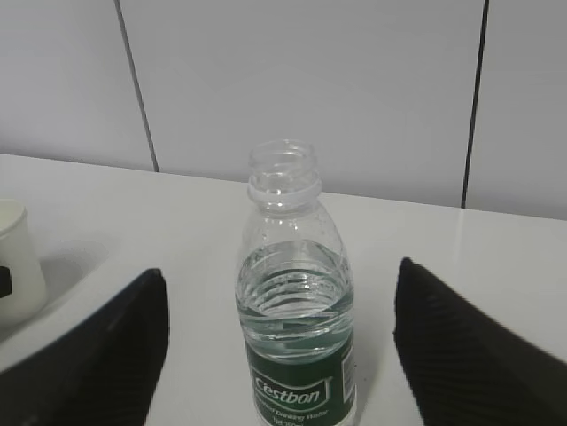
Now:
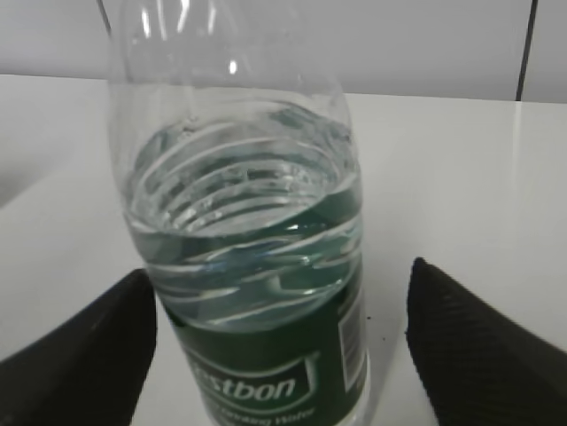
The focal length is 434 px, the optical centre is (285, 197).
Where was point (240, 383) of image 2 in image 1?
[290, 393]
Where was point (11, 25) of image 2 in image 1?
[65, 120]
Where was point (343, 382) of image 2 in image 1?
[342, 396]
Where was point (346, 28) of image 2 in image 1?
[338, 147]
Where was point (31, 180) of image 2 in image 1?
[99, 257]
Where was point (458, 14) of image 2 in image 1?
[418, 144]
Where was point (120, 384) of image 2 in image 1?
on the gripper
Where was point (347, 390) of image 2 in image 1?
[344, 401]
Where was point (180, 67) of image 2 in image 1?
[206, 162]
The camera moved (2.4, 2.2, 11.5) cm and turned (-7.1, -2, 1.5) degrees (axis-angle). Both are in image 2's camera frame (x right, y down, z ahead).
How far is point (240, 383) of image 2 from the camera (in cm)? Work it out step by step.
In image 1: (290, 393)
Lens distortion: small
Corrected for the turn = (290, 393) rotated by (7.1, 2, -1.5) degrees = (309, 331)
Parallax in x = 309 - 240 = 69 px
Pixels from centre = 309 - 285 = 24 px
Depth = (focal length * move right - pixels from centre * move ahead) / parallax = (434 * 2.4 - 24 * 11.5) / 69 = (1041.6 - 276) / 69 = 765.6 / 69 = 11.1 cm
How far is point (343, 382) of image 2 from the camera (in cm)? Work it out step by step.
In image 1: (342, 396)
Lens distortion: small
Corrected for the turn = (342, 396) rotated by (7.1, 2, -1.5) degrees = (359, 333)
Parallax in y = 333 - 382 = -49 px
Pixels from centre = 333 - 197 = 136 px
Depth = (focal length * move down - pixels from centre * move ahead) / parallax = (434 * 2.2 - 136 * 11.5) / (-49) = (954.8 - 1564) / (-49) = -609.2 / (-49) = 12.4 cm
